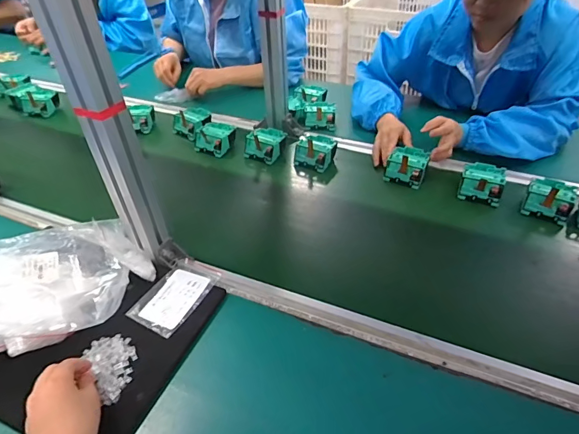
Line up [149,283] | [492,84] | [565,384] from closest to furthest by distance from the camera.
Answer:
1. [565,384]
2. [149,283]
3. [492,84]

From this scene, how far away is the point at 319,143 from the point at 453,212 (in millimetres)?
298

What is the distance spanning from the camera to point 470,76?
859mm

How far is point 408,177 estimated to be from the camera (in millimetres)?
740

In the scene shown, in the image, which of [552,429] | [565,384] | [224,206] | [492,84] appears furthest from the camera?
[492,84]

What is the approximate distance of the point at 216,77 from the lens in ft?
3.444

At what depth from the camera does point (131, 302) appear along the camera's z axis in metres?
0.556

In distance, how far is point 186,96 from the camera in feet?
3.453

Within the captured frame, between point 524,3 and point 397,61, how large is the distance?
281 millimetres

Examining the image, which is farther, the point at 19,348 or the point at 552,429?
the point at 19,348

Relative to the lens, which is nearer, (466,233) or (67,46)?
(67,46)

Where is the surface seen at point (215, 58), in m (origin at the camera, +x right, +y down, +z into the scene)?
(-0.208, -0.450, 1.116)

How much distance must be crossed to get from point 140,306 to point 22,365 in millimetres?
148

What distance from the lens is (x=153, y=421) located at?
0.441 meters

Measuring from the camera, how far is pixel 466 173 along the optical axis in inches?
28.01

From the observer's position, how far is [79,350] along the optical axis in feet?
1.655

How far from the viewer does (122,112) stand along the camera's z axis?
477 millimetres

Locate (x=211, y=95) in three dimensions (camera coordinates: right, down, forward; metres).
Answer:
(-0.234, -0.366, 1.183)

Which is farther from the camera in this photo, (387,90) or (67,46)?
(387,90)

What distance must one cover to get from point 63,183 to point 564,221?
94.4cm

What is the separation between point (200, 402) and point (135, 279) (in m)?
0.208

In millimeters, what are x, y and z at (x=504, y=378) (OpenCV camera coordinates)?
(256, 191, 452)

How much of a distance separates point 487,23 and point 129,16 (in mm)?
1172
